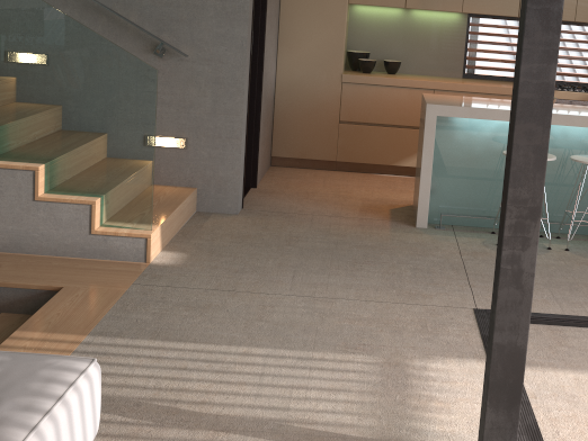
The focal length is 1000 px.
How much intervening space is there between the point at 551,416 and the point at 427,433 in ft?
1.96

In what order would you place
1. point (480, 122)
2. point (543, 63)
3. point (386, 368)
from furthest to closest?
point (480, 122)
point (386, 368)
point (543, 63)

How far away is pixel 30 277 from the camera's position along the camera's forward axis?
18.1 feet

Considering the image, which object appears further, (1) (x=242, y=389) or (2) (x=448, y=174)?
(2) (x=448, y=174)

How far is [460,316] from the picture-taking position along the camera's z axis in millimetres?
5196

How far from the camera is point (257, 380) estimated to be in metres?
4.24

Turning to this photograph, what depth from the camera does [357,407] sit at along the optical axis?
158 inches

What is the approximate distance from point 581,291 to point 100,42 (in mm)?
3124

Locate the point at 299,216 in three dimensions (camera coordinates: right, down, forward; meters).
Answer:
(0.04, -0.03, 7.28)

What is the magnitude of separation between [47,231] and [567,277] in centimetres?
311

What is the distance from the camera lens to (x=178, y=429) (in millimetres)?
3760

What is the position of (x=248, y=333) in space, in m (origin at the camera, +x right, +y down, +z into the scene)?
(-0.21, 0.53, 4.80)

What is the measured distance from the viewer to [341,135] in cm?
910

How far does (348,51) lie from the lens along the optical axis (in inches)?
368

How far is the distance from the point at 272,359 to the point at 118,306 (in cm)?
100

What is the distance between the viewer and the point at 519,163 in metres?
3.24

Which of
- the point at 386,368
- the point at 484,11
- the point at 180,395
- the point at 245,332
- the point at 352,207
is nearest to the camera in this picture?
the point at 180,395

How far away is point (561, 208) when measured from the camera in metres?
7.18

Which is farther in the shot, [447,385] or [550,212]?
[550,212]

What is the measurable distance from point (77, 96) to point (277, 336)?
199 cm

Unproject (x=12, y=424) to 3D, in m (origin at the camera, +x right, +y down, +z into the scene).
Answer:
(-0.75, 0.55, 2.81)

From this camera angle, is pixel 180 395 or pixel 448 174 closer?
pixel 180 395

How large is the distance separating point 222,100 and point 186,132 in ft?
1.13
